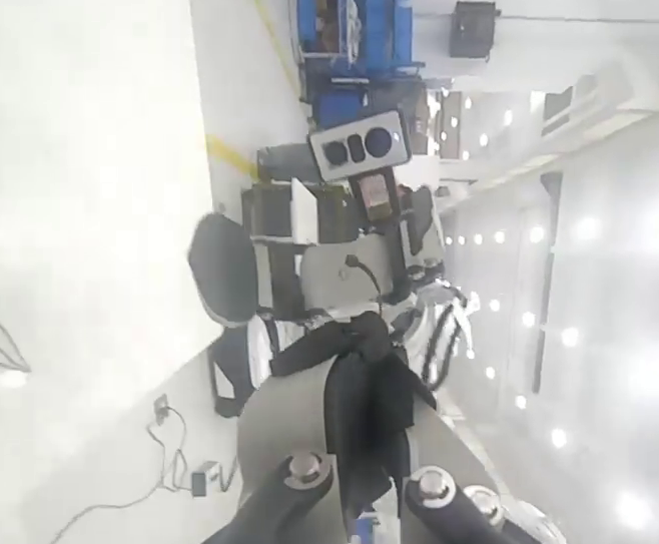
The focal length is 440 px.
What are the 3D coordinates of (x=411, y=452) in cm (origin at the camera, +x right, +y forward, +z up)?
(1.9, 9.6, -4.2)

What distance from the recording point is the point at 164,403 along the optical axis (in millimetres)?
2083

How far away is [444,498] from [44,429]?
408 millimetres

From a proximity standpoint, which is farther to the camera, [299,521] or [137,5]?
[137,5]

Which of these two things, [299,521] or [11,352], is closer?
[299,521]

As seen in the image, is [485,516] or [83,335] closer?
[485,516]

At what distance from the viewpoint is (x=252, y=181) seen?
376.8 centimetres

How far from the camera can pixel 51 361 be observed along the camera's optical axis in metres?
0.406

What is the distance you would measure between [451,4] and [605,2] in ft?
5.504

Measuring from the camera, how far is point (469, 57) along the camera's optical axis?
5886 mm

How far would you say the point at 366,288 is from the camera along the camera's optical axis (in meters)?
0.266

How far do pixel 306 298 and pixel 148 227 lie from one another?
1.345 ft

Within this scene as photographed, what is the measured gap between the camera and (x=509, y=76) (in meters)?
5.863

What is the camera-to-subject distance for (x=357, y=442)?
0.112m

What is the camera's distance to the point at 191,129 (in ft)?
2.641

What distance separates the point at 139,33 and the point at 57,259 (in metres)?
0.346

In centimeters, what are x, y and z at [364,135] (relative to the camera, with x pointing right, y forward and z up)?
(2.5, 31.6, 8.3)

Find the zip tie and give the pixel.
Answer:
(14, 365)
